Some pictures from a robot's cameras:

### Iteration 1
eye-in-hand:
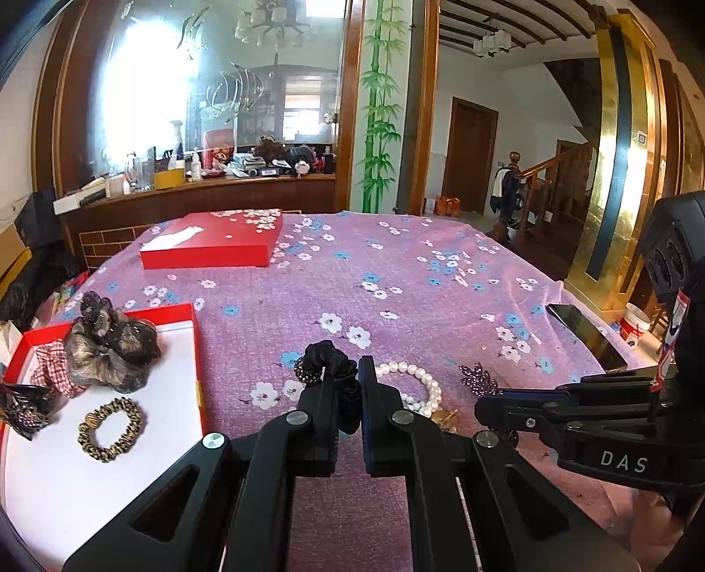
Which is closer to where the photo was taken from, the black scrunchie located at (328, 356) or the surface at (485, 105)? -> the black scrunchie located at (328, 356)
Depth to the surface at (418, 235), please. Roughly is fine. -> 585 millimeters
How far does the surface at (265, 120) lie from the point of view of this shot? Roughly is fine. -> 767 millimeters

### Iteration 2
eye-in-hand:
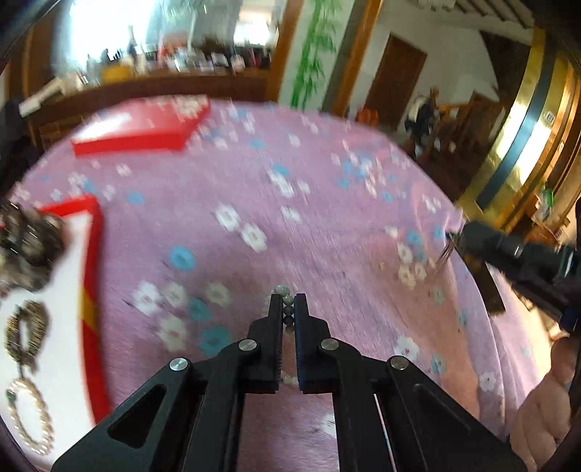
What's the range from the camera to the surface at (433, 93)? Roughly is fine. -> 1847 millimeters
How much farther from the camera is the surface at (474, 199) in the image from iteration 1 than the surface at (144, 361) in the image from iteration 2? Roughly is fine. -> 4116 millimeters
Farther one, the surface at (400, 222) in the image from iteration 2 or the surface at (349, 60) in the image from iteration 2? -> the surface at (349, 60) in the image from iteration 2
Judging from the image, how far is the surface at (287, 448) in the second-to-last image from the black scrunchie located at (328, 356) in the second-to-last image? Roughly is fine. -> 49 millimeters
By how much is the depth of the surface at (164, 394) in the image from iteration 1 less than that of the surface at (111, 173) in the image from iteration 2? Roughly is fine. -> 58 millimeters
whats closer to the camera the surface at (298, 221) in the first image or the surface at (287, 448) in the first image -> the surface at (287, 448) in the first image
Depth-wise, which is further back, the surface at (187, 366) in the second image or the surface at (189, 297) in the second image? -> the surface at (189, 297) in the second image
